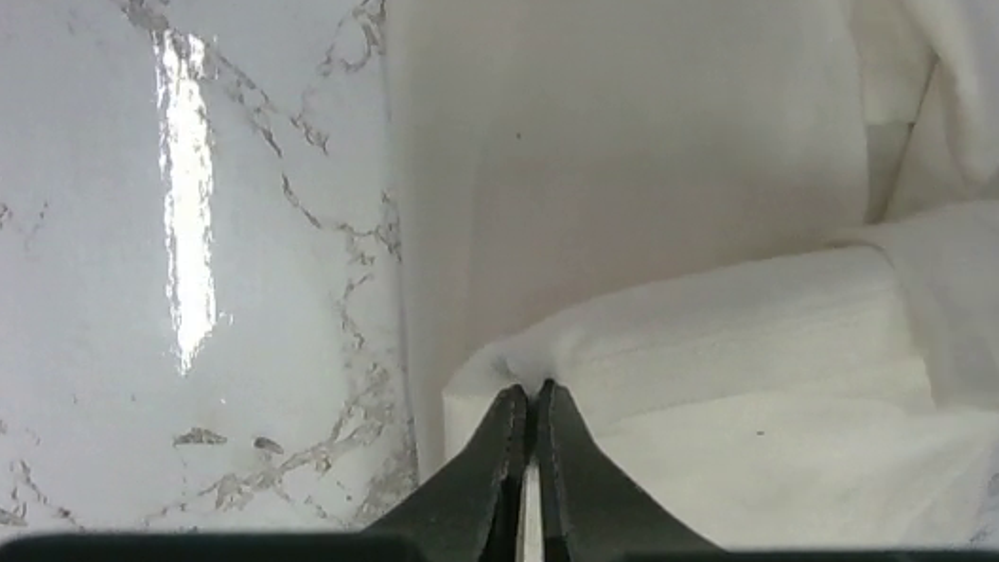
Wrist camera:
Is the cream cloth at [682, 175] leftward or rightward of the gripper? right
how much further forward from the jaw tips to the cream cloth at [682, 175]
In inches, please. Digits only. 3.6
